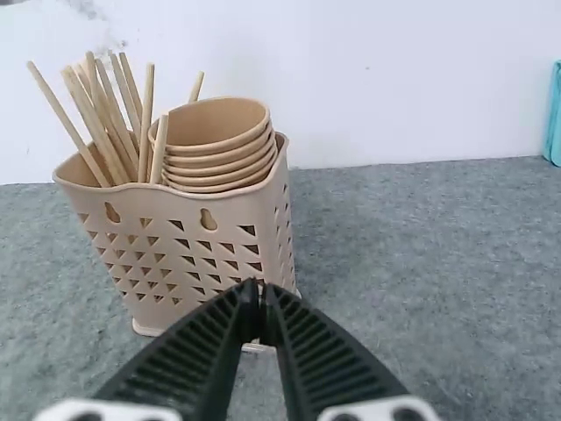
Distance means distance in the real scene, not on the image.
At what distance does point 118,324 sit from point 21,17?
0.37 metres

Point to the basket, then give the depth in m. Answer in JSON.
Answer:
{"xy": [188, 250], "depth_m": 0.257}

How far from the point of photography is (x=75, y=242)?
0.44m

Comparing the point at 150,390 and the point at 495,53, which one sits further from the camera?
the point at 495,53

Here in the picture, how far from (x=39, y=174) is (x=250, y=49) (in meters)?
0.36

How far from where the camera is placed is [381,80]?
458mm

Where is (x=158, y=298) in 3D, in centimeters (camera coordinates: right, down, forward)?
(-9.1, 7.0, 30.5)

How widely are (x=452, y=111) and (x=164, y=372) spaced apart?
1.509ft

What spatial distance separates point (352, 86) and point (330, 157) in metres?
0.09

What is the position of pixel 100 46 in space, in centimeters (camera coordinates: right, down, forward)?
(-20.8, -18.9, 47.2)

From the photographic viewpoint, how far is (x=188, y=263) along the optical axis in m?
0.27

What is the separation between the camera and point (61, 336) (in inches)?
13.49

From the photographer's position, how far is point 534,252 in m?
0.33

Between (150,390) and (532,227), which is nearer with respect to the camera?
(150,390)

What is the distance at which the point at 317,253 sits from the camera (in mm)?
372

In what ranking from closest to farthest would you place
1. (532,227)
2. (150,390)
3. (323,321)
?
(150,390) < (323,321) < (532,227)

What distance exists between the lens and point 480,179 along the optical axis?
0.42 meters

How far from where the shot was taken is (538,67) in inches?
16.60
